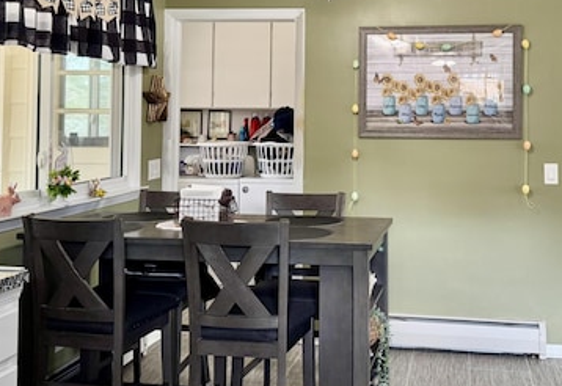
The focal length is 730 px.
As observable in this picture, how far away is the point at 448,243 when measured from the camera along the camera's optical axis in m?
4.47

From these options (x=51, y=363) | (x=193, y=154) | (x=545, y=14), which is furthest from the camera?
(x=193, y=154)

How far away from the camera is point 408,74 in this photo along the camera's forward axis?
14.7 ft

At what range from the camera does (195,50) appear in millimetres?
5884

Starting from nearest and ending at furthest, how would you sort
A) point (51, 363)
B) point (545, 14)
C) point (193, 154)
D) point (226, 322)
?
point (226, 322) → point (51, 363) → point (545, 14) → point (193, 154)

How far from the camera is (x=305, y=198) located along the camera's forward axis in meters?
3.72

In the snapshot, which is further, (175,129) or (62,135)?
(175,129)

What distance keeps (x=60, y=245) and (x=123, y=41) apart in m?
1.59

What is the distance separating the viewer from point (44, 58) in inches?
141

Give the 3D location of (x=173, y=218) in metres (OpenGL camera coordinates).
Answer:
(-0.51, -0.12, -3.47)

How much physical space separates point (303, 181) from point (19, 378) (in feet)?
7.19

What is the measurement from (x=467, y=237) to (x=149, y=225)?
6.88 ft

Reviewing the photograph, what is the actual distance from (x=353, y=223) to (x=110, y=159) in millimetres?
1666

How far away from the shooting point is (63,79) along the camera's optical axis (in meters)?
3.74

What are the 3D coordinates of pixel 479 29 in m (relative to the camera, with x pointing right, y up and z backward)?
(1.22, 1.01, -4.35)

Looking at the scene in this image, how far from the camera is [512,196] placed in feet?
14.3

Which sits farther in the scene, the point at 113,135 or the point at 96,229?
the point at 113,135

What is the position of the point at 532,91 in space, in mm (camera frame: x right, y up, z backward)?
(1523, 611, -4292)

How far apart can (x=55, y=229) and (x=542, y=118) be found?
291 centimetres

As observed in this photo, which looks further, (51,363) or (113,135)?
(113,135)

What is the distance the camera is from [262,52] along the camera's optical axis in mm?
5816

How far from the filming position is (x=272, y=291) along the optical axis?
3.08m

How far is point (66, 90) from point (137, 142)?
0.74 meters
